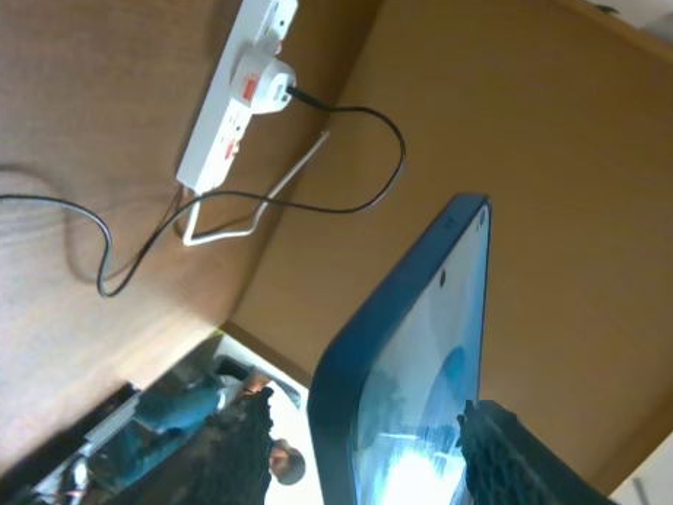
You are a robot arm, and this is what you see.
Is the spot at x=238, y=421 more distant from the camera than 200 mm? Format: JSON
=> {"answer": false}
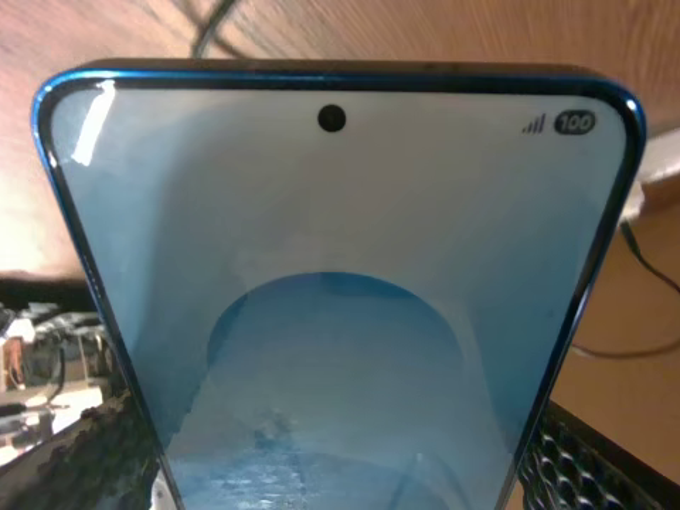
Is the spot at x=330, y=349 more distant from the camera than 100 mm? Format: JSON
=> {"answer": false}
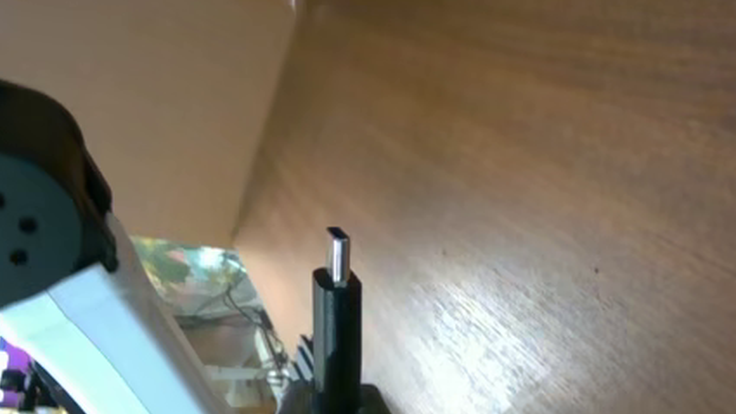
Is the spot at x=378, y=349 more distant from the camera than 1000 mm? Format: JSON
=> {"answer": false}
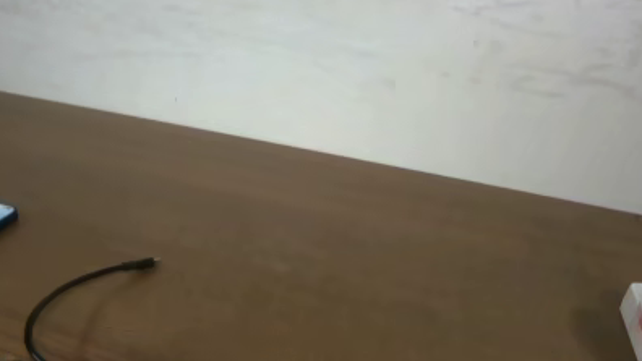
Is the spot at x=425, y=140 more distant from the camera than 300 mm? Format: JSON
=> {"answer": true}
